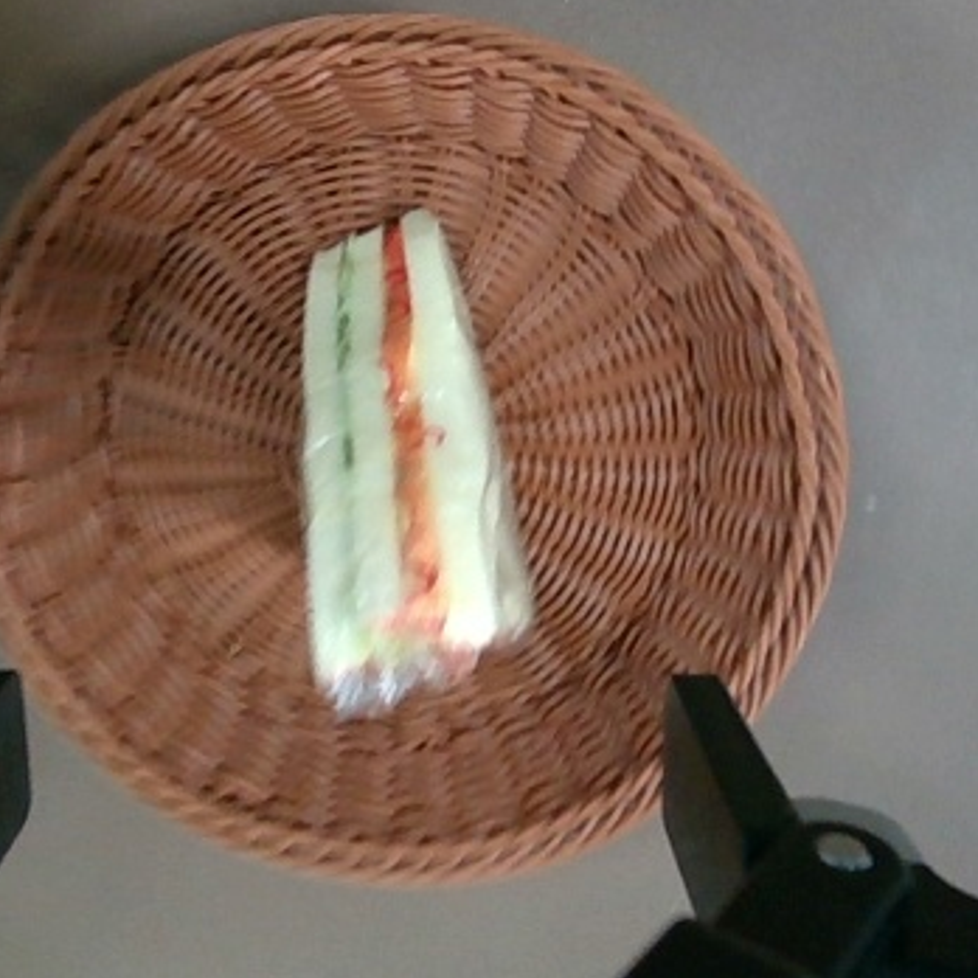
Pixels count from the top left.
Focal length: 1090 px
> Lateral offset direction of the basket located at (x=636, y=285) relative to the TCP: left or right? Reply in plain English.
Measured against the claw, the basket located at (x=636, y=285) lies right.
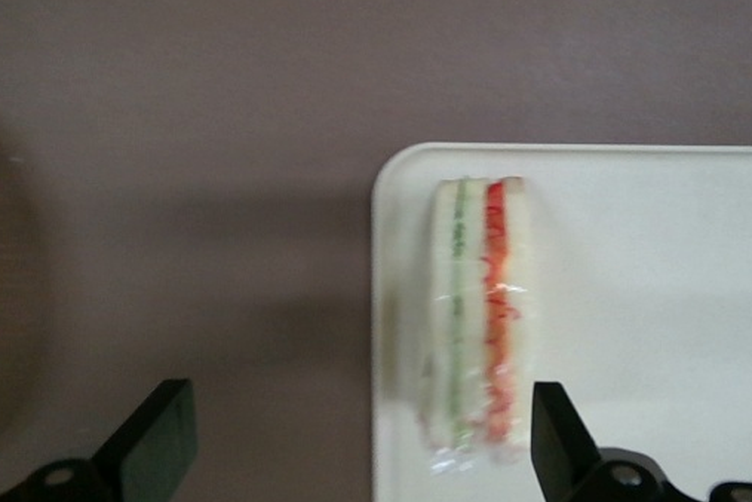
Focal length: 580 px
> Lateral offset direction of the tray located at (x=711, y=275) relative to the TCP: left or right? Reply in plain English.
Measured against the claw, the tray located at (x=711, y=275) lies right.
